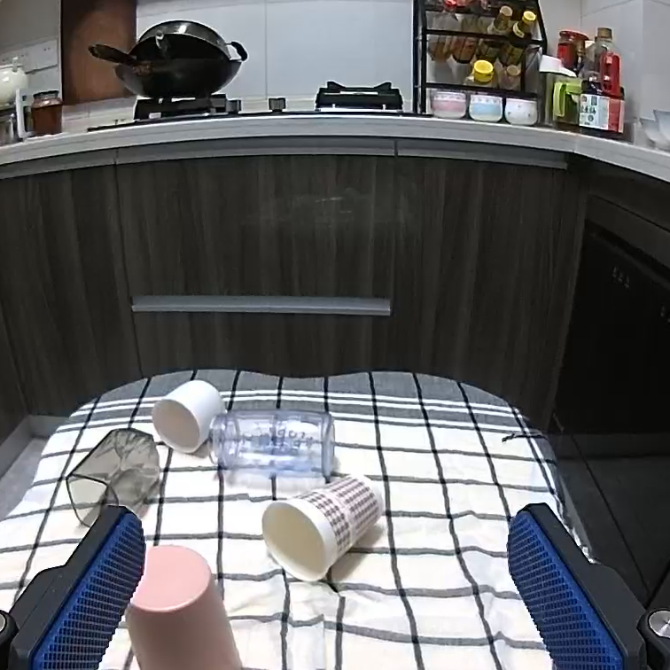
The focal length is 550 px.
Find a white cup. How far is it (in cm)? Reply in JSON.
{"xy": [315, 526], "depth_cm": 41.0}
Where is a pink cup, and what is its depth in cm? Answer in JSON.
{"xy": [182, 639], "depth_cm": 29.1}
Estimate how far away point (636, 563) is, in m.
0.764
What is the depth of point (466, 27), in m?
1.209
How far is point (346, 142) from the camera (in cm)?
102.7
